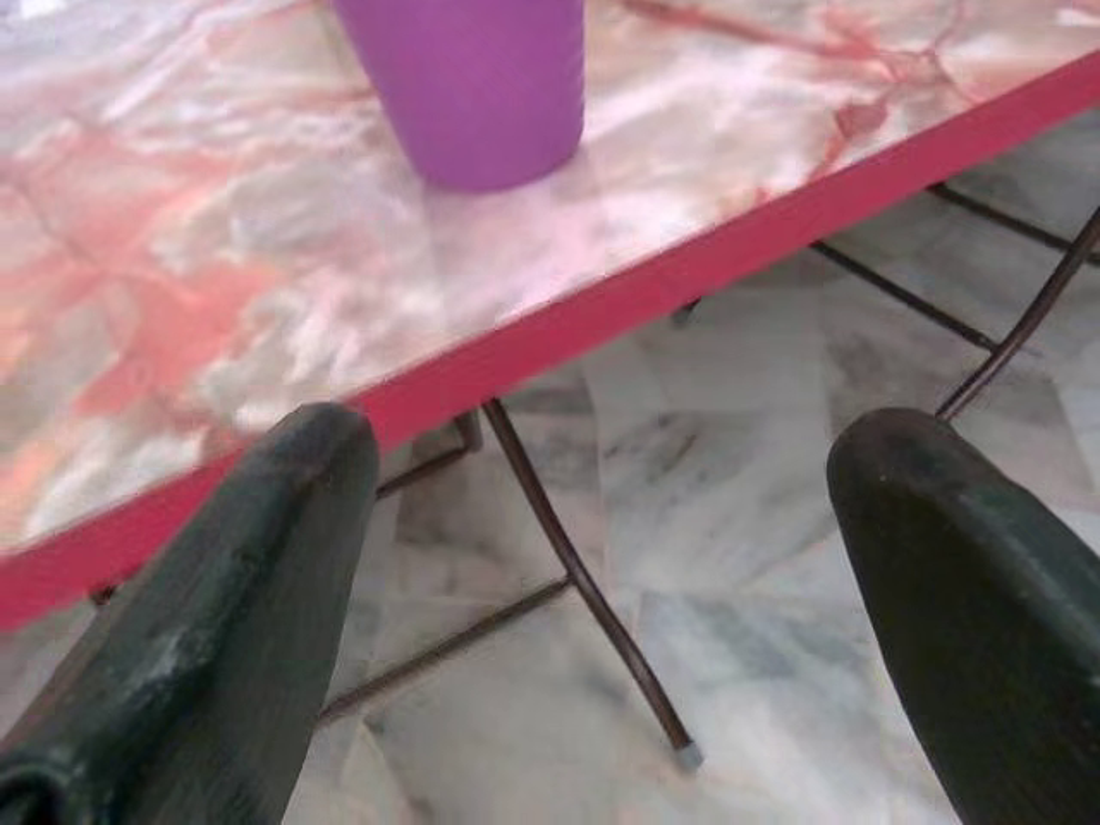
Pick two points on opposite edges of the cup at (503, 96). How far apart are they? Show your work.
Actual span ≈ 5.8 cm
Opposite edges: (380, 96), (583, 96)
Apparent span = 583 − 380 = 203 px
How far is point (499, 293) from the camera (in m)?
0.170
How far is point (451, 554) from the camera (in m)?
0.994
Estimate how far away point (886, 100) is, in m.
0.207
